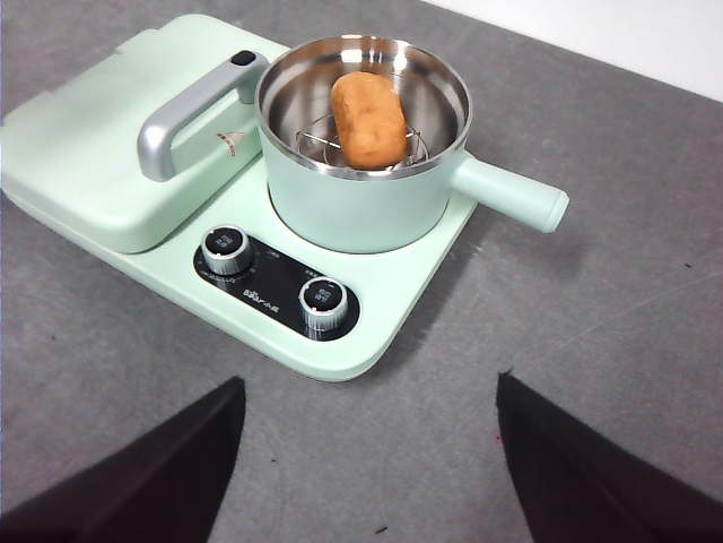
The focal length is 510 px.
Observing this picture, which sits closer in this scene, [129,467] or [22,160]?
[129,467]

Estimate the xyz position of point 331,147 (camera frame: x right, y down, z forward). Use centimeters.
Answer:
(-3.1, -9.8, 40.9)

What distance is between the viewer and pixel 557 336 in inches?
16.73

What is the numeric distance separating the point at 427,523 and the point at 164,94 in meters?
0.392

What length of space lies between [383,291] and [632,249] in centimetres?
26.4

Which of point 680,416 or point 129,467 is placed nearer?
point 129,467

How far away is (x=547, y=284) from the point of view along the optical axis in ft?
1.491

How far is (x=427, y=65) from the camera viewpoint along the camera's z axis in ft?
1.268

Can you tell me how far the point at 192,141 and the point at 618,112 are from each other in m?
0.486

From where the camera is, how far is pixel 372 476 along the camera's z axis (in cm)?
35.1

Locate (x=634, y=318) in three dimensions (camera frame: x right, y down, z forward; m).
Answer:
(0.226, 0.042, 0.440)

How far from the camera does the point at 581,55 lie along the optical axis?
0.669m

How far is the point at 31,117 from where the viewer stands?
0.410 meters

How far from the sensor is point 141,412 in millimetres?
366

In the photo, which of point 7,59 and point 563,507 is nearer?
point 563,507

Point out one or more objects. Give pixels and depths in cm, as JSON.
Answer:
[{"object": "flat griddle cover", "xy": [103, 157], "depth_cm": 38.7}, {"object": "small steamer", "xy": [356, 191], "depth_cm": 33.6}, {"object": "orange-brown potato", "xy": [368, 119], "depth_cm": 36.1}]

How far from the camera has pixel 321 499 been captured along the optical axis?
1.118 ft

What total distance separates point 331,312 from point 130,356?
0.552 feet
